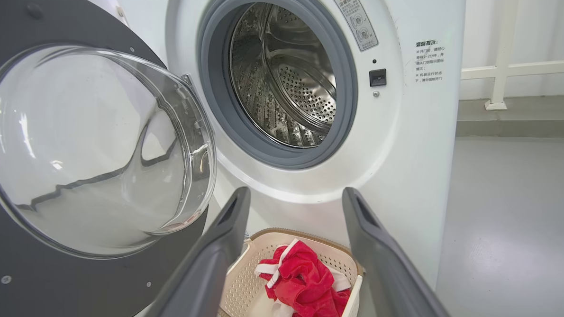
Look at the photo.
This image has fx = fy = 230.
(1) Estimate the true distance between point [305, 249] and point [510, 306].
A. 246 mm
B. 396 mm
Solution: B
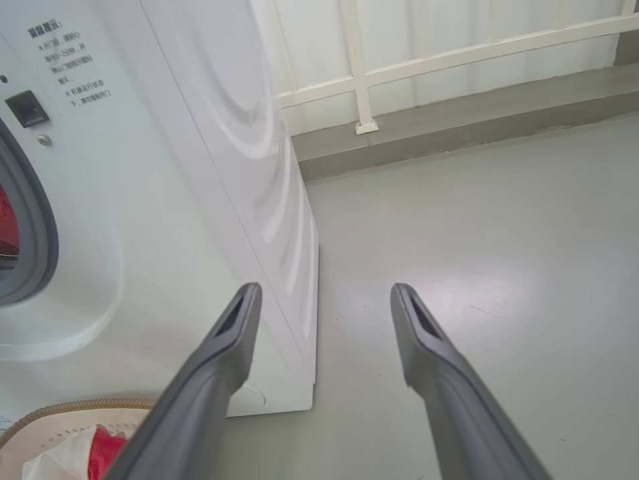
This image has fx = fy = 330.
(2) Estimate the true distance between point [383, 335] and point [83, 42].
A. 502 mm
B. 5022 mm
C. 1082 mm
D. 2331 mm
Solution: A
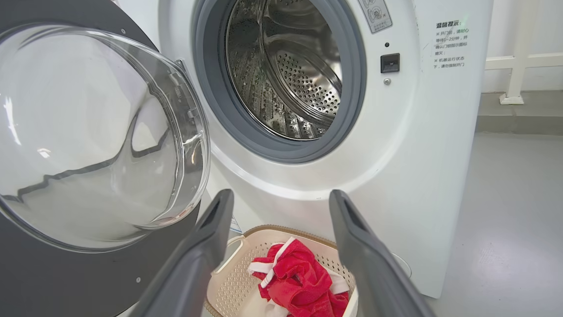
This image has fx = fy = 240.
(3) Estimate the true distance between point [301, 208] and point [354, 152].
A. 309 mm
B. 538 mm
C. 177 mm
D. 937 mm
Solution: C
